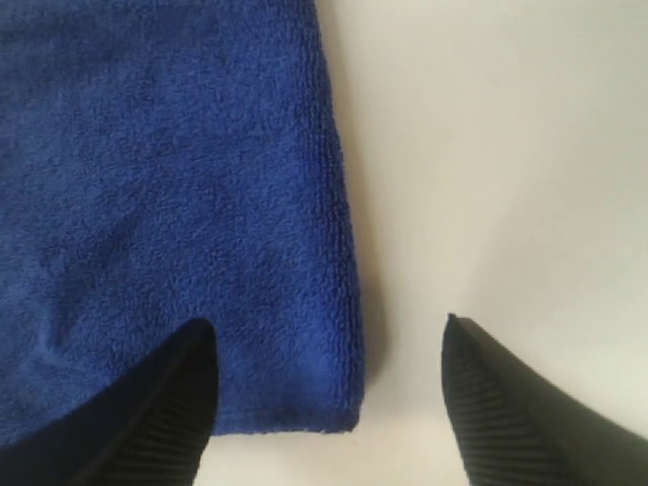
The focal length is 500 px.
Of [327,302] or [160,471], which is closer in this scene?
[160,471]

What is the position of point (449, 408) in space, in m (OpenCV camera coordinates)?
(0.029, 0.043, 0.115)

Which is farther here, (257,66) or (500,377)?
(257,66)

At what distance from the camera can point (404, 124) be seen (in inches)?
5.24

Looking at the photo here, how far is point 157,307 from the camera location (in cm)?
13.3

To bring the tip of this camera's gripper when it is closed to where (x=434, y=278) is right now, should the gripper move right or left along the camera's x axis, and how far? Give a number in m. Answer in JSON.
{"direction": "right", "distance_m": 0.028}

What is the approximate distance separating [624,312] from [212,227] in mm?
107

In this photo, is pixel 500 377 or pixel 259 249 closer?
pixel 500 377

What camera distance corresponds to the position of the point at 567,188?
0.419 ft

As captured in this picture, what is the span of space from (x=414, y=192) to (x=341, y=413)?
5.9 centimetres

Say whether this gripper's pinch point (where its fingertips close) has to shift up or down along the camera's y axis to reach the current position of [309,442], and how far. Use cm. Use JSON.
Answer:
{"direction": "down", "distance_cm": 3.3}

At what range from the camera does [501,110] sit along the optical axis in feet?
0.425

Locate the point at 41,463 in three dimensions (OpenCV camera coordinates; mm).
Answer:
(-36, 31, 64)

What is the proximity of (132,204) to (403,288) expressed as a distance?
0.076 meters

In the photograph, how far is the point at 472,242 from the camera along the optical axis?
131 millimetres

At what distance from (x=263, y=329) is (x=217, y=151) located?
48 mm

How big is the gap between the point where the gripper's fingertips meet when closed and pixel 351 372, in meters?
0.007

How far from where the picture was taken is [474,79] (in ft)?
0.428

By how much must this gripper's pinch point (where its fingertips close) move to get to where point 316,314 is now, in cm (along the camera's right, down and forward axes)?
(-0.3, -0.8, 0.5)

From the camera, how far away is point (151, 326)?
0.435ft

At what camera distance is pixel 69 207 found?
0.135 m

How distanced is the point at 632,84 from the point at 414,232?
65mm

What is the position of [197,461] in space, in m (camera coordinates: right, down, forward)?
(-0.026, 0.050, 0.105)

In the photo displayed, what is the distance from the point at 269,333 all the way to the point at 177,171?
0.160 ft

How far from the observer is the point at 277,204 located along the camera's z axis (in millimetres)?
127
